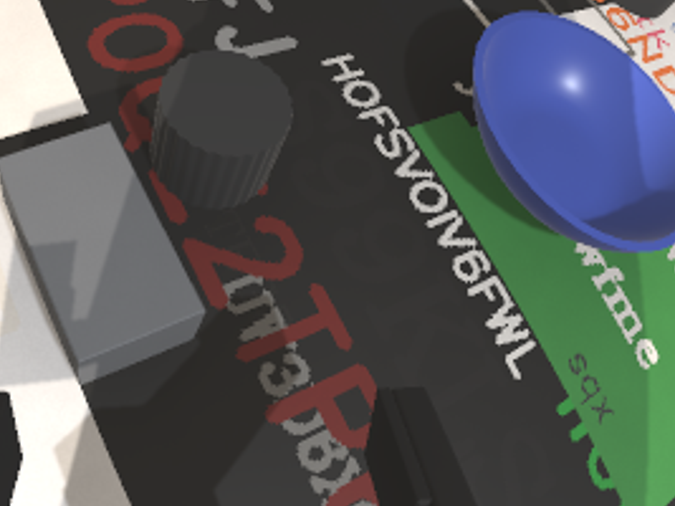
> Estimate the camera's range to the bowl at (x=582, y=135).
22.7 centimetres or so.
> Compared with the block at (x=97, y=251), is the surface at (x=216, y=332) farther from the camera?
yes
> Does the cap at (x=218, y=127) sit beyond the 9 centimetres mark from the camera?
yes
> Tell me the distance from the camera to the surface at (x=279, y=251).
I'd estimate 17.2 centimetres.
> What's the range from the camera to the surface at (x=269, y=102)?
Looks like 16.1 centimetres.
